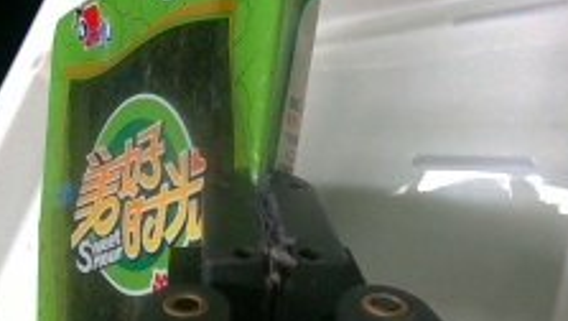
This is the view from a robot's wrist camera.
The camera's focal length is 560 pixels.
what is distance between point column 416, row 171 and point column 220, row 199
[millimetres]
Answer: 109mm
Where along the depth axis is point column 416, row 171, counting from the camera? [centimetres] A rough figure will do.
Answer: 19cm
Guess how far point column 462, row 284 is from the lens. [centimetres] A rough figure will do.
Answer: 16cm
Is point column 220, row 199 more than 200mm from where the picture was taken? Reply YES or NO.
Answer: NO
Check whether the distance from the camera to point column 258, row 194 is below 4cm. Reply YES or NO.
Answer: NO
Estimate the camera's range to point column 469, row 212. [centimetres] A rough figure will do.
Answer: 17cm
